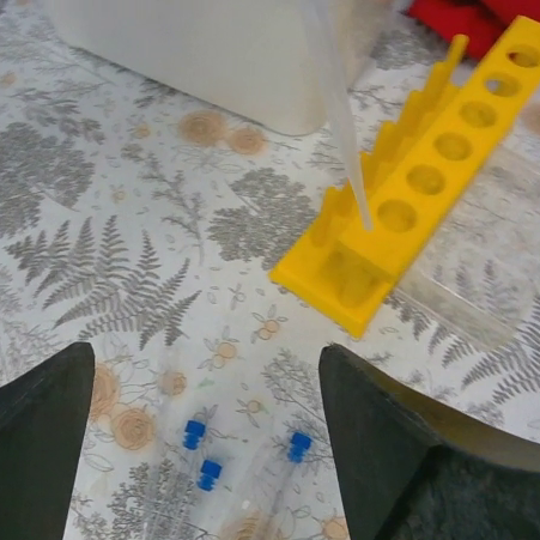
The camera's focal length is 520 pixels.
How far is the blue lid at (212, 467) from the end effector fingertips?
19.7 cm
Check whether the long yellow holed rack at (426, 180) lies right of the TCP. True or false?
true
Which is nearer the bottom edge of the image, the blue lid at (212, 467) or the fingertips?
the blue lid at (212, 467)
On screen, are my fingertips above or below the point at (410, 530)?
above
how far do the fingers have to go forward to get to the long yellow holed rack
17.2 cm
